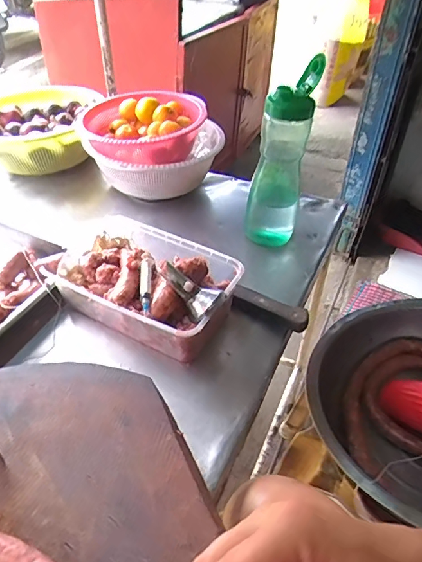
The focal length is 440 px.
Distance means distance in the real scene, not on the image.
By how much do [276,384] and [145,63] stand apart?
1259 mm

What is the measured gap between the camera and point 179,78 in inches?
61.35

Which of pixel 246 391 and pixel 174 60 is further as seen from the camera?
pixel 174 60

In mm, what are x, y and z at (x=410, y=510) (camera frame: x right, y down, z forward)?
(298, 343, 660)

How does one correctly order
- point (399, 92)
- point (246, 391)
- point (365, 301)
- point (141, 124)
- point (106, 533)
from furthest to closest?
point (365, 301) → point (399, 92) → point (141, 124) → point (246, 391) → point (106, 533)

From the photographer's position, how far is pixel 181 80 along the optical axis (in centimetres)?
155.7

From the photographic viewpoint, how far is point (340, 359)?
2.671ft

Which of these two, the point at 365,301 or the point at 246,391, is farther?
the point at 365,301

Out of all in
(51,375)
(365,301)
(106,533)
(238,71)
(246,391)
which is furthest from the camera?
(238,71)

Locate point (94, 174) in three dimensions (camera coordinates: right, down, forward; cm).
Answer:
(-24.5, -22.3, 92.6)

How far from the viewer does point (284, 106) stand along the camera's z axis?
2.059ft

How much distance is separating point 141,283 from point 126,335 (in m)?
0.09

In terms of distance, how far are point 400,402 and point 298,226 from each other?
365 mm

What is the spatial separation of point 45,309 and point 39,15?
59.74 inches

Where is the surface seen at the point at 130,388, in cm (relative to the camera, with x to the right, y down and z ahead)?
(-8.3, 11.1, 45.3)

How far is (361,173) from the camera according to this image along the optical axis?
168.6cm

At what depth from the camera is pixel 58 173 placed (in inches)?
37.21

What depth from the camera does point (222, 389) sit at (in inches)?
22.36

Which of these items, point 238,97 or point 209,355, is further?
point 238,97

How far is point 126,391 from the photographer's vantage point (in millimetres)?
450

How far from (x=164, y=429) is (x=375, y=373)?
56.9 cm

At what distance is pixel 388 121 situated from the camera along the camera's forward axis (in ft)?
4.91

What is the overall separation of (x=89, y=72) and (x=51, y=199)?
95.5 centimetres
